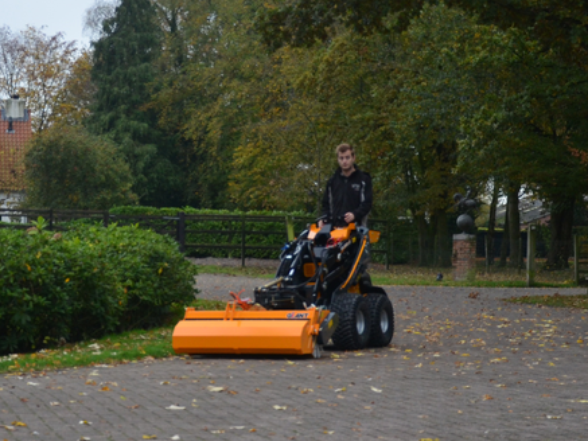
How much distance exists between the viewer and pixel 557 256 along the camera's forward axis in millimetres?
38265

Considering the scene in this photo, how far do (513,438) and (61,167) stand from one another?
40.5m

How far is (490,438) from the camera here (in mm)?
7186

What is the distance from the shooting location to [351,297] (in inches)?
480

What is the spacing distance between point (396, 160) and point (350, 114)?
8.31ft

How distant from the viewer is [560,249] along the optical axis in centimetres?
3844

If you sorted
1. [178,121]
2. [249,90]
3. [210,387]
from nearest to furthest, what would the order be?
[210,387]
[249,90]
[178,121]

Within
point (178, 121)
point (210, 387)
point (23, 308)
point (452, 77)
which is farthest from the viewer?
point (178, 121)

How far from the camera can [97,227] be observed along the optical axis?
57.9 ft

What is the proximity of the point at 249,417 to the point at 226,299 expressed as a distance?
12099 millimetres

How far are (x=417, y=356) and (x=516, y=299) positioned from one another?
10128 millimetres

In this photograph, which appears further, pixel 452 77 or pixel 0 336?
pixel 452 77

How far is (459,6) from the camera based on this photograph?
22.1 metres

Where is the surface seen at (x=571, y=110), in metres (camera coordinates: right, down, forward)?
(7.82, -3.09, 31.42)

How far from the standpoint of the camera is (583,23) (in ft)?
72.4

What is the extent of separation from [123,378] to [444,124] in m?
25.5

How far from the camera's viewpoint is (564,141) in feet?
110

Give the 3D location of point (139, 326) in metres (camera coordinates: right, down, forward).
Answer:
(-2.07, 1.41, 15.27)

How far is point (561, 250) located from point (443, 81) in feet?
26.3

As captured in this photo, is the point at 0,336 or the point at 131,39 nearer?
the point at 0,336

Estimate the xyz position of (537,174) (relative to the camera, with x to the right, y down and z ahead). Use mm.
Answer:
(7233, -1374, 33185)

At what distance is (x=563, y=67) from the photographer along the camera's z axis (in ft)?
103
